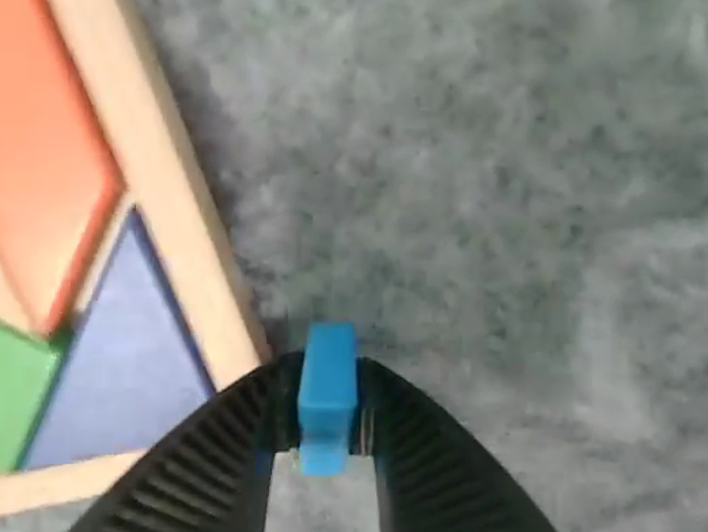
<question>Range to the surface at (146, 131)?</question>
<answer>About 10.1 centimeters</answer>
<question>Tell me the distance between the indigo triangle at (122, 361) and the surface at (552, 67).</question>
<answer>About 9.5 centimeters</answer>
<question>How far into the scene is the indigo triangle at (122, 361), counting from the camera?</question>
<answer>About 12.0 centimeters</answer>
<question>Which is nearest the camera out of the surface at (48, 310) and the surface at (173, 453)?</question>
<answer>The surface at (173, 453)</answer>
